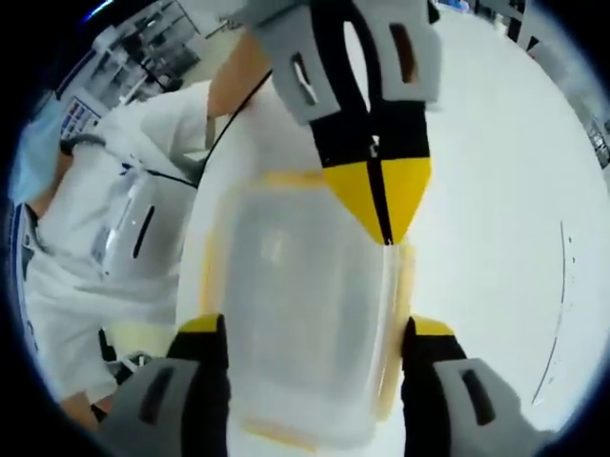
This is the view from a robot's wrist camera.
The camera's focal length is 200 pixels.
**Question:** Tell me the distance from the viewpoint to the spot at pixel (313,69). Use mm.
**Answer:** Estimated at 60 mm.

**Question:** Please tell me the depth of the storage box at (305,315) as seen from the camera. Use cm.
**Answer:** It's 17.4 cm away.

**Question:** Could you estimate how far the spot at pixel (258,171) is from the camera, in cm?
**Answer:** About 22.4 cm from the camera.

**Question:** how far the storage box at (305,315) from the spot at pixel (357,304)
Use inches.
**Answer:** Around 1.9 in, point to point.

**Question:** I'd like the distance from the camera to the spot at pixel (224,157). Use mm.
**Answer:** Roughly 245 mm.

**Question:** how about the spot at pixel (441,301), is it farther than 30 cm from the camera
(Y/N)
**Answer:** N.

